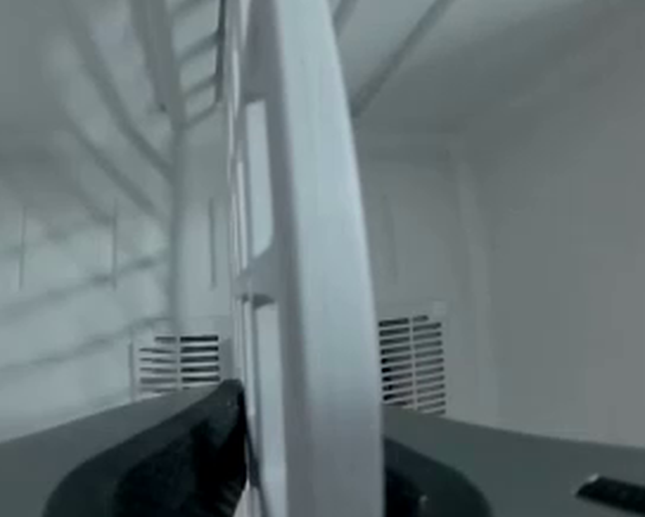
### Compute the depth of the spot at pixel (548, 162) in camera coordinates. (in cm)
Maybe 19cm.

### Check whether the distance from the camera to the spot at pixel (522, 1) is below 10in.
yes

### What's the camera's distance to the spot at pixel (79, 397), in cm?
It's roughly 17cm from the lens.

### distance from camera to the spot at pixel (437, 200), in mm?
The depth is 251mm.

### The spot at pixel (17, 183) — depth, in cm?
I'd say 16cm.

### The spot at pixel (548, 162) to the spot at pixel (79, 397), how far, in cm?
29cm

